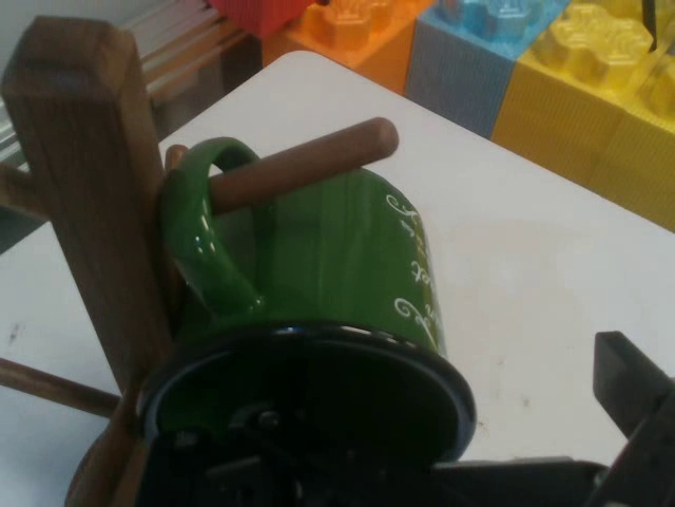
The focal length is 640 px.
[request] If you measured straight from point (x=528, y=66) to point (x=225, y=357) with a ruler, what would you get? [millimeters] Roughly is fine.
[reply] ~954 millimeters
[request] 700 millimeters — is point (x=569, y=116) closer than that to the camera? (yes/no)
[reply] no
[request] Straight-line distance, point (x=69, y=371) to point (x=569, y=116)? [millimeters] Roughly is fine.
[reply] ~844 millimeters
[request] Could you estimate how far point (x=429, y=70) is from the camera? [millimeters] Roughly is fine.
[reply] ~1108 millimeters
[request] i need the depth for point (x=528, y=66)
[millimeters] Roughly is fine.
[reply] ~1004 millimeters
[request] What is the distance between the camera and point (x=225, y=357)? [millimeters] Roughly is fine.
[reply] ~167 millimeters
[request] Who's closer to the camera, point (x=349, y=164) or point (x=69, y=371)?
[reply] point (x=349, y=164)
